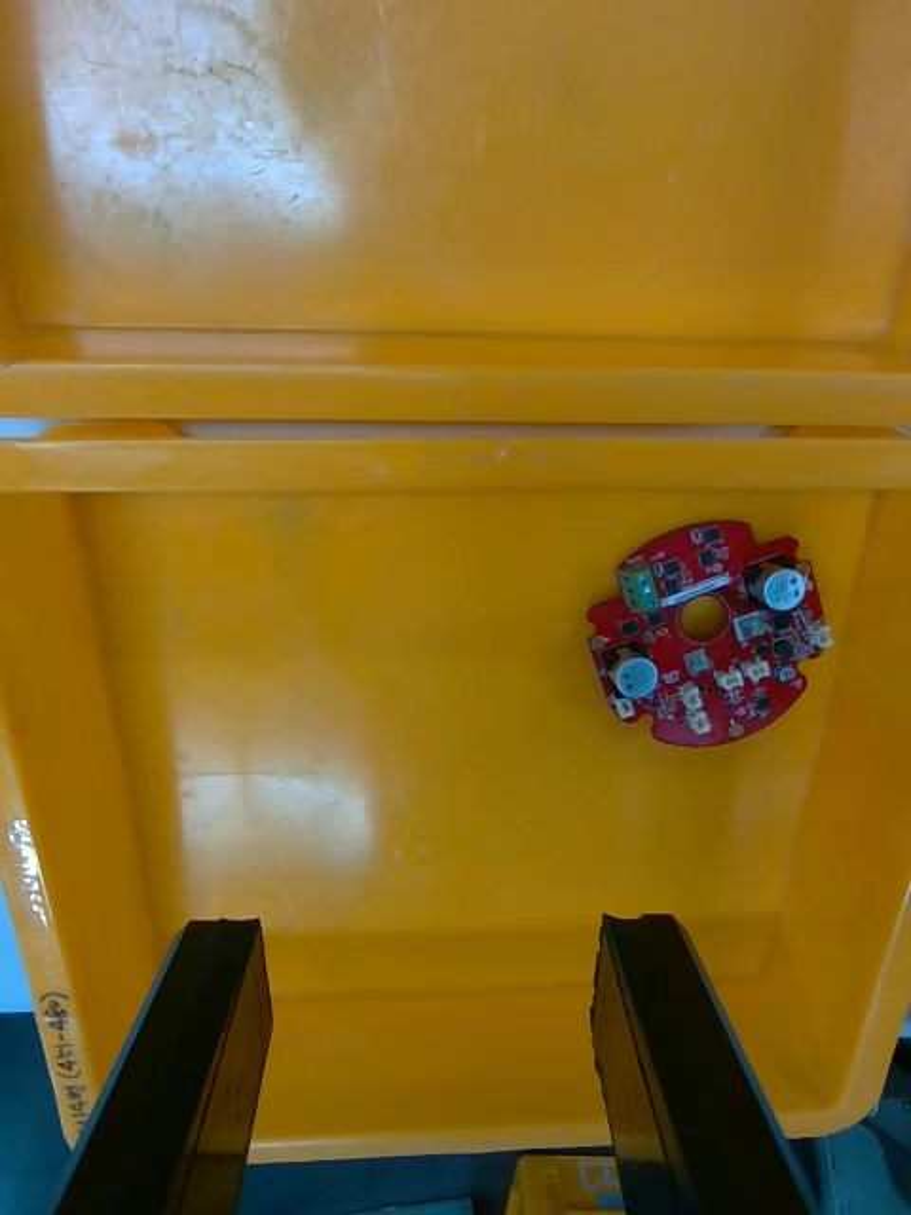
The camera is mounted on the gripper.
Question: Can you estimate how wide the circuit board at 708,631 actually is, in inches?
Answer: 3.6

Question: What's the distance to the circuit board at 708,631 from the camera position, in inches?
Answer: 11.8

